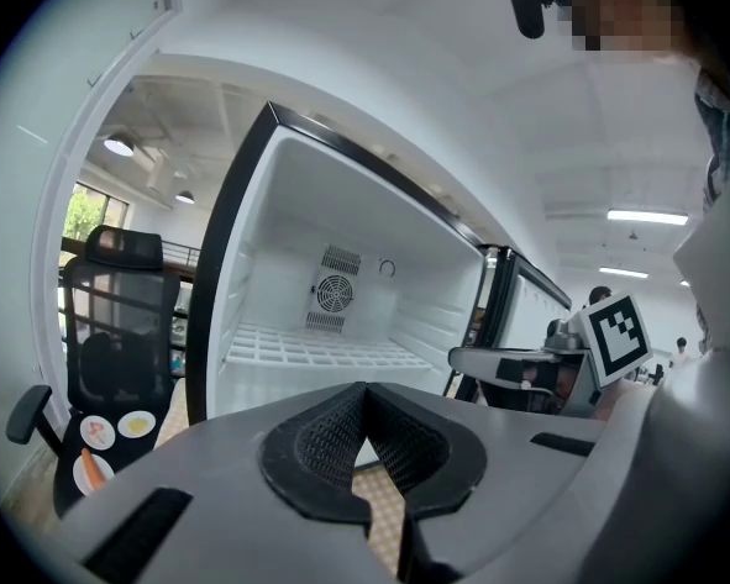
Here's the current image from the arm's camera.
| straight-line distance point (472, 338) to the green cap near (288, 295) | Not in this picture |
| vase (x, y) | Vase not found |
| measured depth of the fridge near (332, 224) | 0.354 m |
